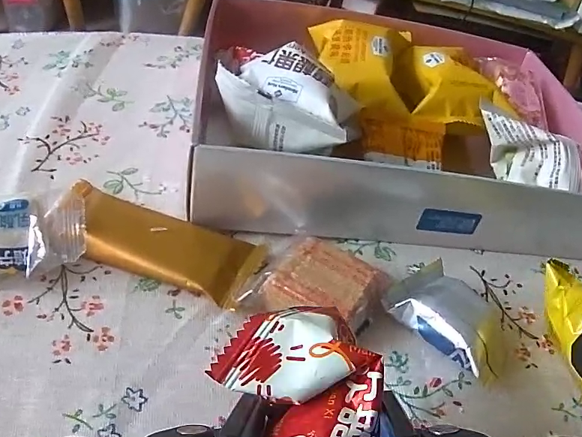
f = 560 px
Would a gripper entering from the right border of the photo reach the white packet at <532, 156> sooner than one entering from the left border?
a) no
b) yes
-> b
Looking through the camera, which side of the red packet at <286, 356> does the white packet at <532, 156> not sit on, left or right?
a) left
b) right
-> a
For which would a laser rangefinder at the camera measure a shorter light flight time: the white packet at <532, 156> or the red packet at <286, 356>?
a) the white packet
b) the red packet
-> b
